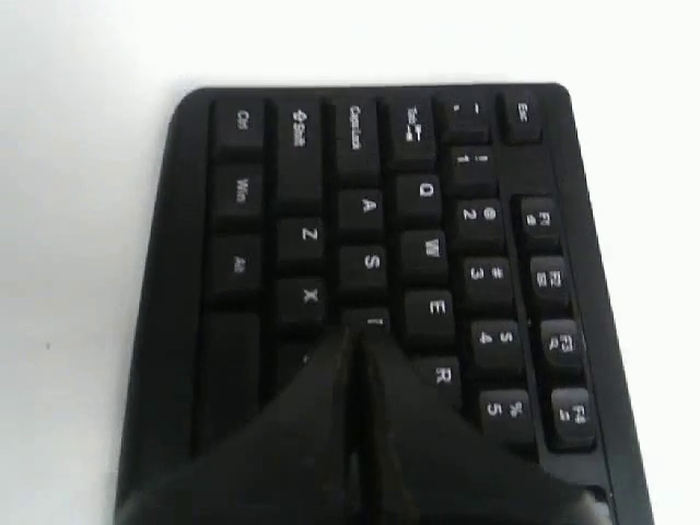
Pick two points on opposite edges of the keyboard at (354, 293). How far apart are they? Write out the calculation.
Physical size ≈ 14.5 cm
Edges: (143, 284), (609, 305)
Size in the image = sqrt((609 - 143)^2 + (305 - 284)^2) = 466 px
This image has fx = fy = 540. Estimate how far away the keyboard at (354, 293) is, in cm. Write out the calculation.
Distance from the camera = focal length * physical size / size in the image = 540 * 14.5 / 466 = 16.8 cm
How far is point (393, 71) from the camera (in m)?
0.21
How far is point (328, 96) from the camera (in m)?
0.19
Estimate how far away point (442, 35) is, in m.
0.22
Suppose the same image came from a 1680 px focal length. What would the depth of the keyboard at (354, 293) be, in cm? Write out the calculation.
Distance from the camera = focal length * physical size / size in the image = 1680 * 14.5 / 466 = 52.3 cm
